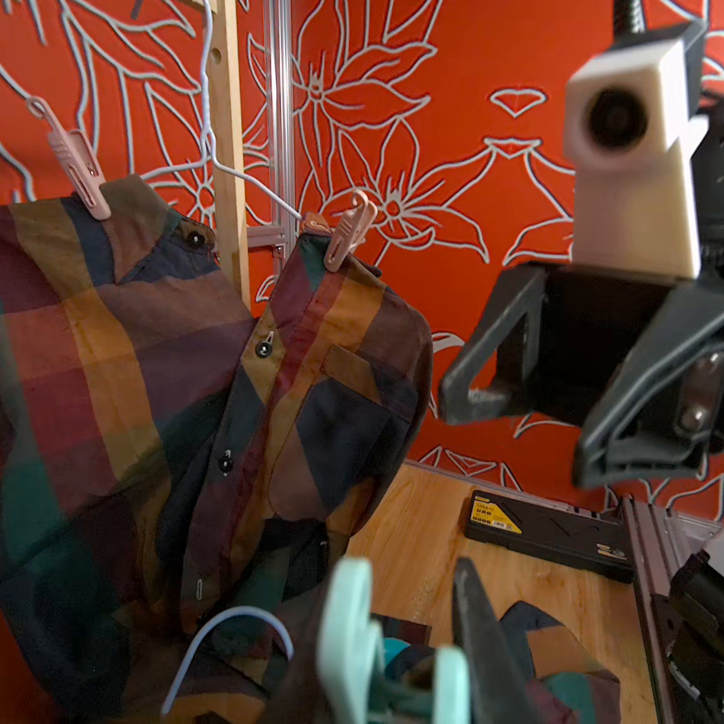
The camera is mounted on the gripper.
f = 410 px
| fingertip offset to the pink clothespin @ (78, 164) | left by 24 cm, up by 7 cm and forward by 25 cm |
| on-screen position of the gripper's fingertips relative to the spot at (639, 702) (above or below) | above |
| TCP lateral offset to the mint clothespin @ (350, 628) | left by 1 cm |
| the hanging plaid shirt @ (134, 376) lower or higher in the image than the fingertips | higher |
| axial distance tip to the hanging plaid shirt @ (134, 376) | 20 cm |
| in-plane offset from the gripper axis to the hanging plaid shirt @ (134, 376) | left by 20 cm and down by 6 cm |
